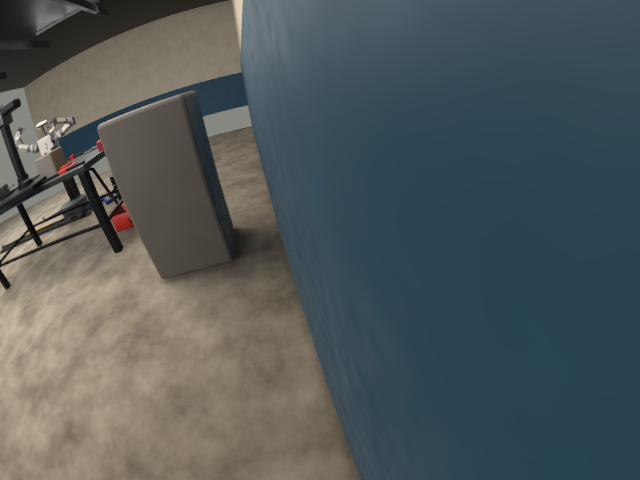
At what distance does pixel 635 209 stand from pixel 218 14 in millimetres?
11824

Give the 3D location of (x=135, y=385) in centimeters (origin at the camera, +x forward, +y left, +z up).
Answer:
(108.4, 91.4, -72.1)

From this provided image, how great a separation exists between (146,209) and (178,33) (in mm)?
10463

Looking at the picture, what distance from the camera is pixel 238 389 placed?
42.54 inches

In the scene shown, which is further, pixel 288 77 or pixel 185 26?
pixel 185 26

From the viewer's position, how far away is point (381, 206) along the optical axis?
11.6 cm

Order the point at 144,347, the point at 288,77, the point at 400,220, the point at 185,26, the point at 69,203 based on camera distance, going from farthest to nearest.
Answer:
the point at 185,26 → the point at 69,203 → the point at 144,347 → the point at 288,77 → the point at 400,220

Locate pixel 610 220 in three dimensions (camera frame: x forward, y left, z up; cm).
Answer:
(2.6, -4.2, 0.3)

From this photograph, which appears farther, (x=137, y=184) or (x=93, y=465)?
(x=137, y=184)

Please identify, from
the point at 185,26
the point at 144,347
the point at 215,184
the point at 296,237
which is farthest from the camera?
the point at 185,26

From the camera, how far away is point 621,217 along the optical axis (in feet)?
0.079

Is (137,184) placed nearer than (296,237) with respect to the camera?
No

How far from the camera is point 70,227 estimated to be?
2.889 meters

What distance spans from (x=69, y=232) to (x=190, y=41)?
8967mm

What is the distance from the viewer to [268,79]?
0.413 metres

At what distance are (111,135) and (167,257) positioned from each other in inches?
33.12

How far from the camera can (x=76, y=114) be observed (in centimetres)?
776.8

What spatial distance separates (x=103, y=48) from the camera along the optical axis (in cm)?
686.5

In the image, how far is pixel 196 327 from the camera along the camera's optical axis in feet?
4.567

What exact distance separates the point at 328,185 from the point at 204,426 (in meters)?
1.187

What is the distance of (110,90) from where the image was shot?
787.1cm

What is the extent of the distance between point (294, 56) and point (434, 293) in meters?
0.203

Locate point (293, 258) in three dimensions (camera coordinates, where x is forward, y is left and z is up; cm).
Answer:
(99.2, 9.2, -6.4)
